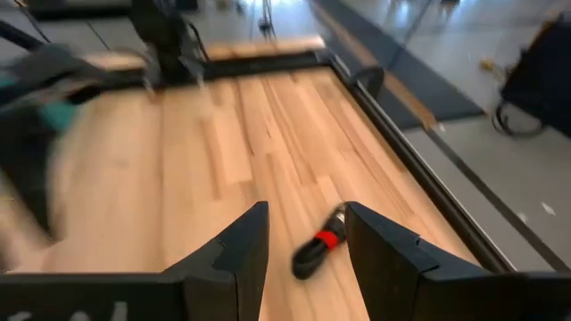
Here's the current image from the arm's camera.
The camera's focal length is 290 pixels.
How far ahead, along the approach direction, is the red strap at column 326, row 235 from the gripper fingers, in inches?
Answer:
8.3 inches.
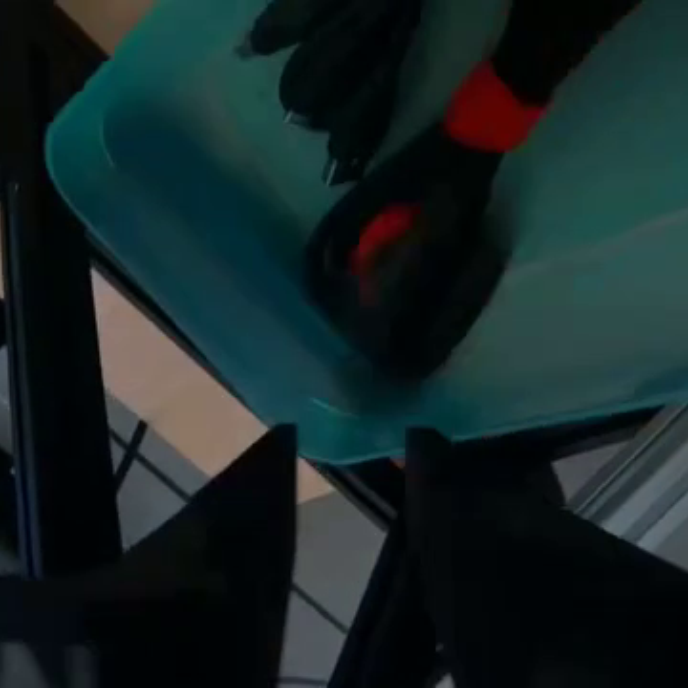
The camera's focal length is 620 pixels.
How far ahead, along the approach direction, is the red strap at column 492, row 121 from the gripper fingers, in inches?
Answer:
3.5 inches.
